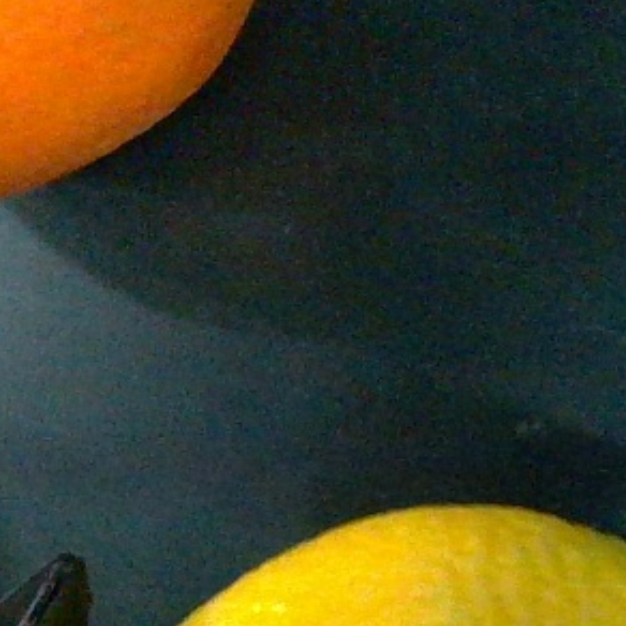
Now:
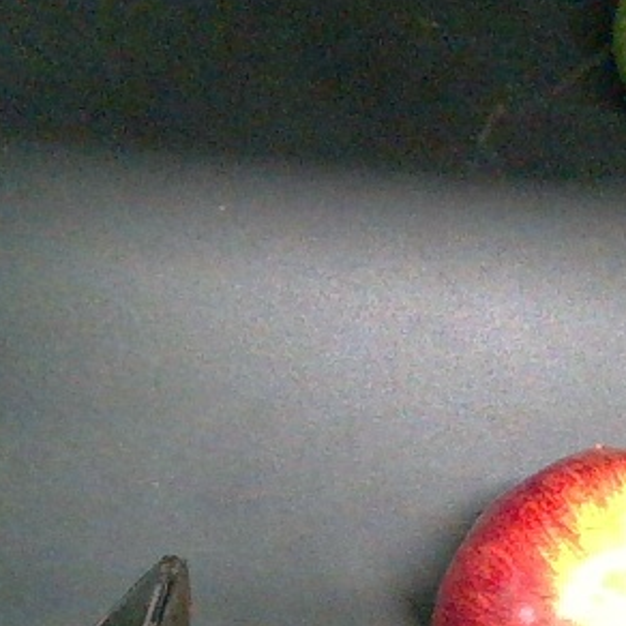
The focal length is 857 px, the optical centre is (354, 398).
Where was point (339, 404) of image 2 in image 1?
out of view
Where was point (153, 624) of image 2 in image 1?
on the gripper
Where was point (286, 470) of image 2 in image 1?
out of view
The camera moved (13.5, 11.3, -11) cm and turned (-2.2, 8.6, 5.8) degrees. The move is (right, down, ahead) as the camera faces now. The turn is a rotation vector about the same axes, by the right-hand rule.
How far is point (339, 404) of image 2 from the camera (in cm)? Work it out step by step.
Same point in image 1: out of view, so can't triangulate
Estimated depth ≈ 23.8 cm
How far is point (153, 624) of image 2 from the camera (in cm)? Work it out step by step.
Same point in image 1: it moves with the camera, so can't triangulate
Estimated depth ≈ 8.3 cm
